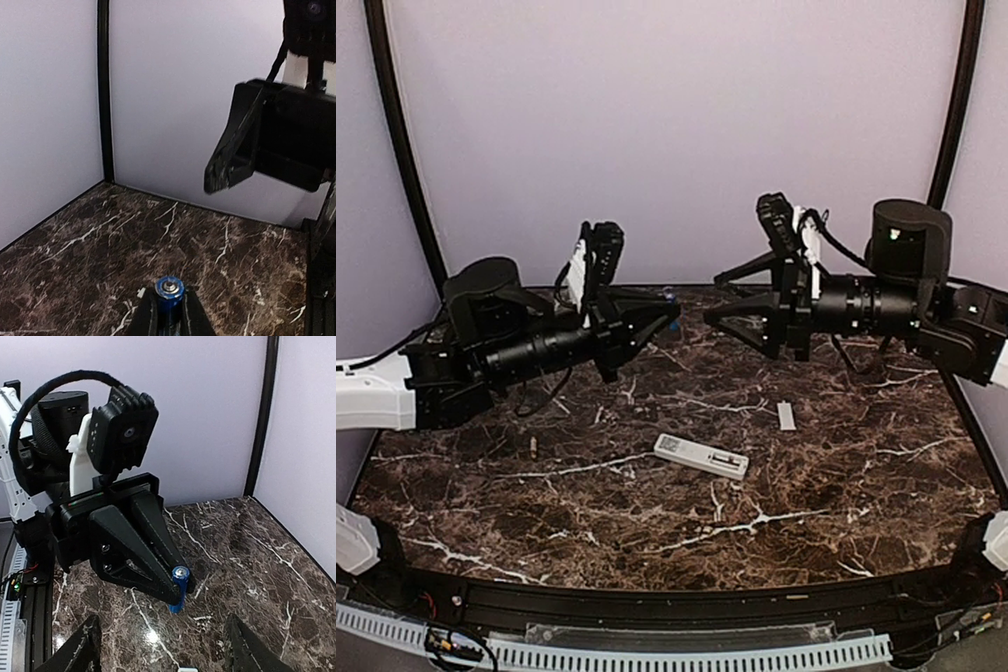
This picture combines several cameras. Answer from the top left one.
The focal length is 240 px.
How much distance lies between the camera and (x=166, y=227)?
64.0 centimetres

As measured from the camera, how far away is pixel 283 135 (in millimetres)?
155

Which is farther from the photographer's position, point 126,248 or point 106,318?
point 126,248

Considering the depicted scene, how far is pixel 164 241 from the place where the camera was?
0.59 meters

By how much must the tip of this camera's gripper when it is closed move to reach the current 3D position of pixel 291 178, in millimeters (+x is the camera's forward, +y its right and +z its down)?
(65, 88, -47)

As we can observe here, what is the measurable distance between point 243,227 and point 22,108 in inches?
26.86

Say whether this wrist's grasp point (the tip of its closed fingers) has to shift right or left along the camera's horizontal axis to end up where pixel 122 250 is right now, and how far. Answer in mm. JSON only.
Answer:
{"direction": "left", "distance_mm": 112}

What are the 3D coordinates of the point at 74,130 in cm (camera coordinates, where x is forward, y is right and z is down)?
(73.6, -30.4, -12.2)

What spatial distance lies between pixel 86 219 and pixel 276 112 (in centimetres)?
62.2

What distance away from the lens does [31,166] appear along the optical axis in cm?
59.5

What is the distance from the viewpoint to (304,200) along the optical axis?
65.6 centimetres

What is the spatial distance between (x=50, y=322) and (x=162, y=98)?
2.208ft

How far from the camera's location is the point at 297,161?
152mm

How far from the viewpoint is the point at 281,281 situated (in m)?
0.46

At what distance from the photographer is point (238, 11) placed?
53.3cm

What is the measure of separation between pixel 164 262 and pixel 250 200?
0.37m

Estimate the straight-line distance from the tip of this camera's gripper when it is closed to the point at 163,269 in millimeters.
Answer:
446

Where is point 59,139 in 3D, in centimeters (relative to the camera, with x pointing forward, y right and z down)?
(68.3, -33.1, -8.7)

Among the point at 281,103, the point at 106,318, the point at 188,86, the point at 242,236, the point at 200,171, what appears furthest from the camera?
the point at 200,171

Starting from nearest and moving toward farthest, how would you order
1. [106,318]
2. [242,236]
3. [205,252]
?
[106,318] < [205,252] < [242,236]

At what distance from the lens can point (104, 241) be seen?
0.58 meters

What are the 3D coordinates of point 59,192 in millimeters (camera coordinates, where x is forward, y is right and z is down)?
(712, -345, 79)

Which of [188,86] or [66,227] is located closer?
[66,227]

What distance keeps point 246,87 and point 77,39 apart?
0.70 metres

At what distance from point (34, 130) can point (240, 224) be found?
636 millimetres

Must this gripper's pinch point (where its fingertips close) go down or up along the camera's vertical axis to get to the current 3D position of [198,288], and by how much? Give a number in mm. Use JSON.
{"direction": "down", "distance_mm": 196}
